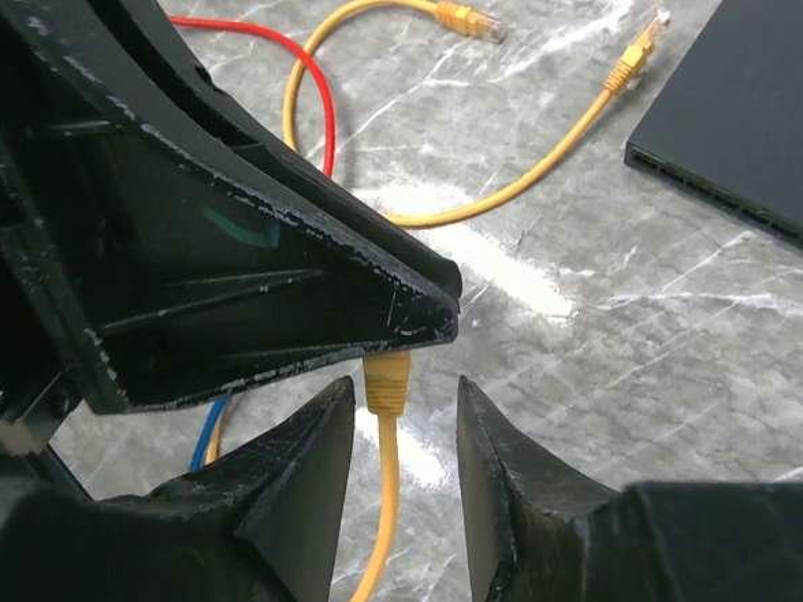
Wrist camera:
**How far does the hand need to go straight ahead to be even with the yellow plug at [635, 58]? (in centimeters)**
about 19.8 cm

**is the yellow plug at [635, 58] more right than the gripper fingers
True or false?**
true

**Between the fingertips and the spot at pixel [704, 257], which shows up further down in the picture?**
the fingertips

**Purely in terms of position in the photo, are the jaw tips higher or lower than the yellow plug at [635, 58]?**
lower

